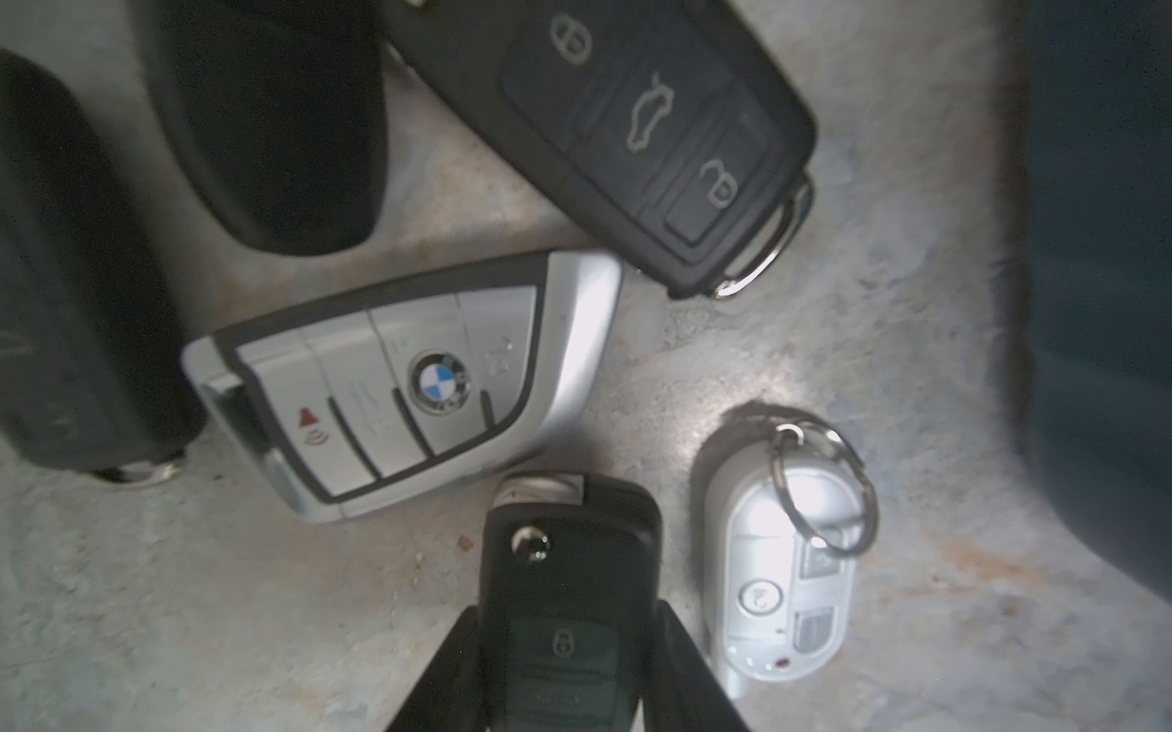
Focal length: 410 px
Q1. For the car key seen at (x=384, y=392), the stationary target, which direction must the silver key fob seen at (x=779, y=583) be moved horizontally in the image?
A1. left

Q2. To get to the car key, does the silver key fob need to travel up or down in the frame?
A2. up

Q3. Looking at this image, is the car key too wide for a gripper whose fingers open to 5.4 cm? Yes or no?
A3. no

